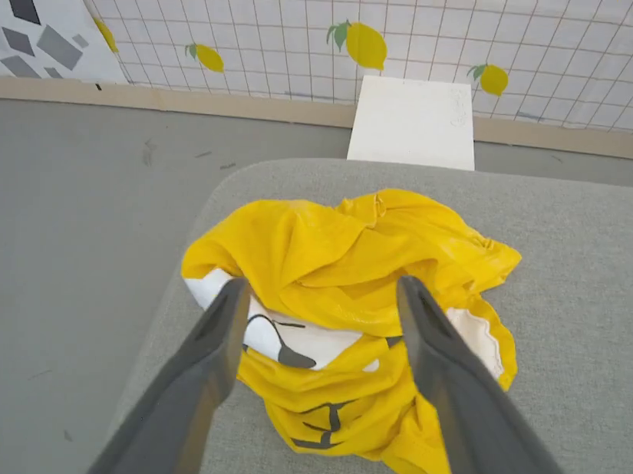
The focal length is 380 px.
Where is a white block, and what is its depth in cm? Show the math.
Location: (412, 123)
Endpoints: (354, 118), (473, 125)
Size in the image = sqrt((473 - 354)**2 + (125 - 118)**2) = 119 px
Real size ~ 22.0 cm
Distance = focal length * real size / size in the image = 380 * 22.0 / 119 = 70.3 cm
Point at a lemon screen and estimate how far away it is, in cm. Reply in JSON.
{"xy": [509, 54], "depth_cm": 68.4}
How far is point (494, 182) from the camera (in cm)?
34.5
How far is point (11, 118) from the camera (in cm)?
100.9
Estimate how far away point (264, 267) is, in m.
0.218
